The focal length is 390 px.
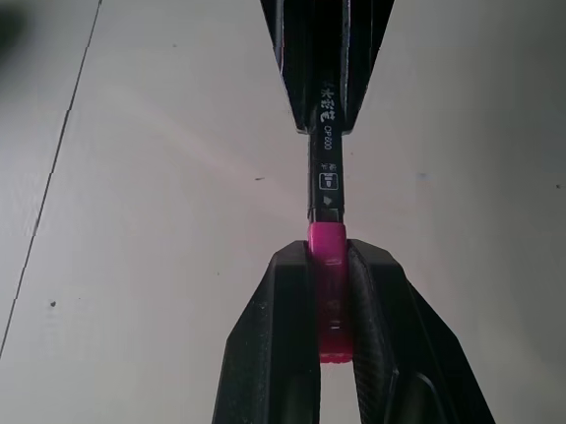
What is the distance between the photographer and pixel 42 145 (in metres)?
0.213

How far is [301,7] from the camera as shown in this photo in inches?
3.97

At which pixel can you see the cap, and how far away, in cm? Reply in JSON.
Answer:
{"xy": [328, 279], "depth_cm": 8.7}

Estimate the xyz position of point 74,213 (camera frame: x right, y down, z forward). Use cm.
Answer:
(-10.0, 0.1, 18.7)

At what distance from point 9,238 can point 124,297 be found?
73mm

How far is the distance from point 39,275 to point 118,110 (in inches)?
3.82

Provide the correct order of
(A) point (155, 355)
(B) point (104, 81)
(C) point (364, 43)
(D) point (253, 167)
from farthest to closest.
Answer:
1. (B) point (104, 81)
2. (D) point (253, 167)
3. (A) point (155, 355)
4. (C) point (364, 43)

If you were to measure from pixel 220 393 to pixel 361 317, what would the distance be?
0.031m

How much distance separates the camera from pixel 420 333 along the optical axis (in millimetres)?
64

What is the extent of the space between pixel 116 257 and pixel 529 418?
0.165 metres

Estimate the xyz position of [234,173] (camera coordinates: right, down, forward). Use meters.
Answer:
(-0.022, -0.018, 0.183)

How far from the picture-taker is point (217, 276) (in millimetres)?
159

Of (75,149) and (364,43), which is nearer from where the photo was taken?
(364,43)

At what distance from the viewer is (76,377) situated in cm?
14.8

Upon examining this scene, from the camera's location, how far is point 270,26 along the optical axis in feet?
0.344

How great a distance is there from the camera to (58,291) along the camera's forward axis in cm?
16.8

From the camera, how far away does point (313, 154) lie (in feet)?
0.331

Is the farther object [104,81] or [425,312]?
[104,81]
